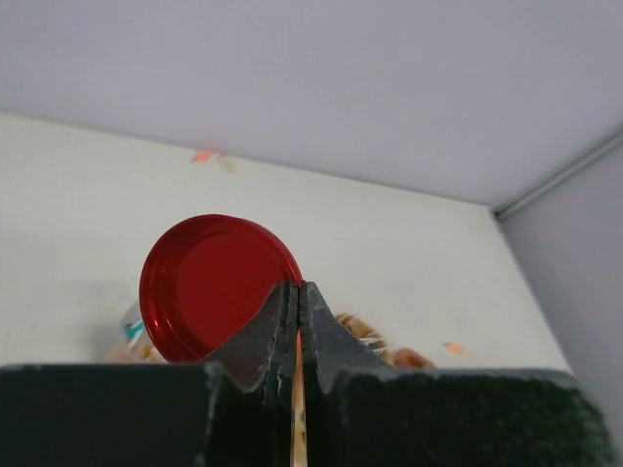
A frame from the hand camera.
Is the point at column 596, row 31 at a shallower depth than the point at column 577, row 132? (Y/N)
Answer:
Y
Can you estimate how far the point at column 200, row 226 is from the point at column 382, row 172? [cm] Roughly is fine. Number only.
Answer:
67
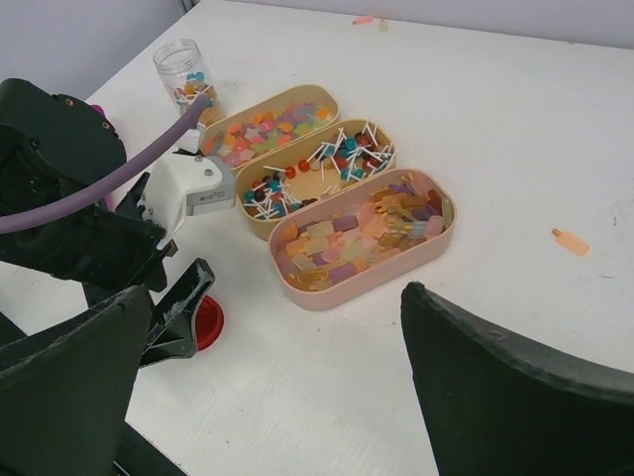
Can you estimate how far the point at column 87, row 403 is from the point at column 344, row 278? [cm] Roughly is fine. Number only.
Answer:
34
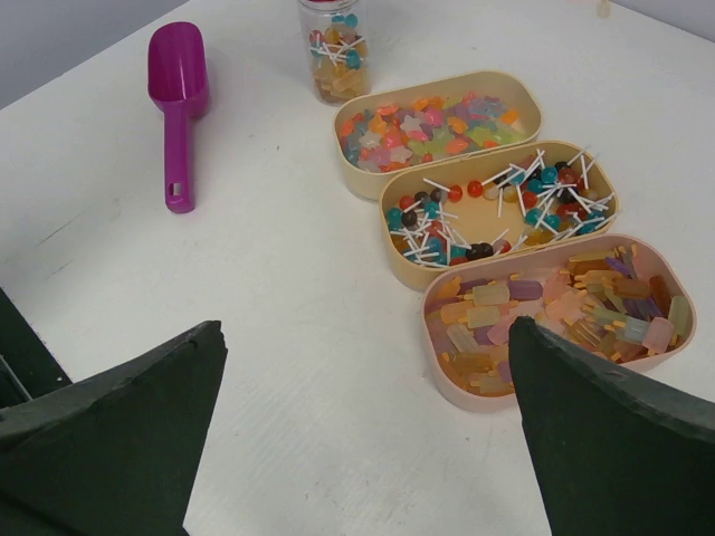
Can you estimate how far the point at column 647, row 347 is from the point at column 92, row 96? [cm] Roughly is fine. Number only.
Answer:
61
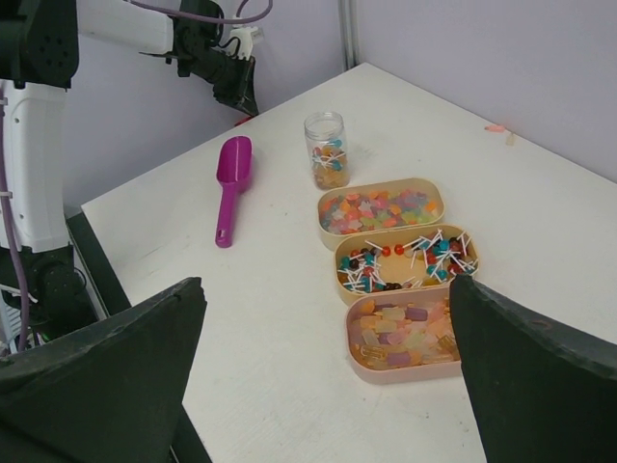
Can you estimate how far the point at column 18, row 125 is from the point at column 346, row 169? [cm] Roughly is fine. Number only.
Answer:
45
